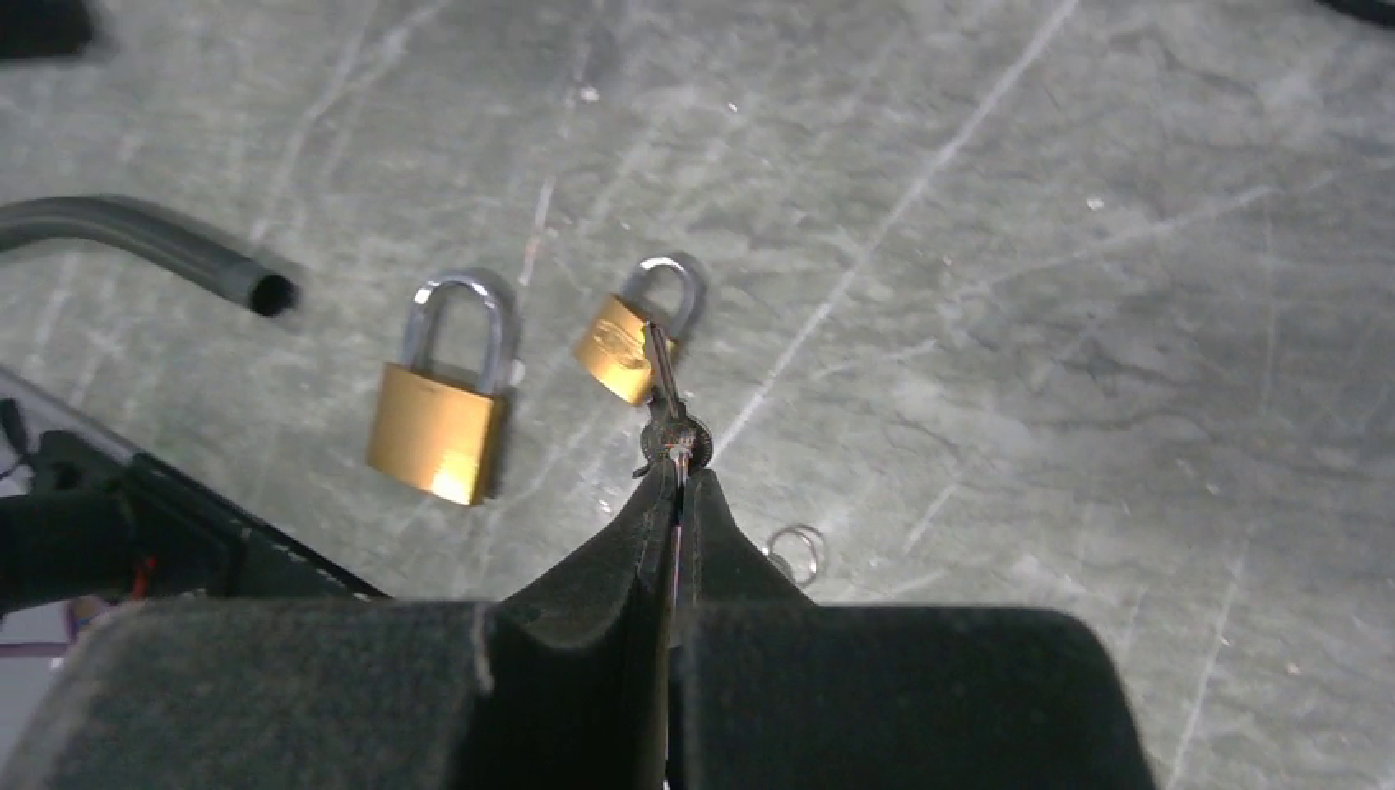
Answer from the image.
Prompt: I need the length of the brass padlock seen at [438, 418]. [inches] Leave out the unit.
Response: 4.0

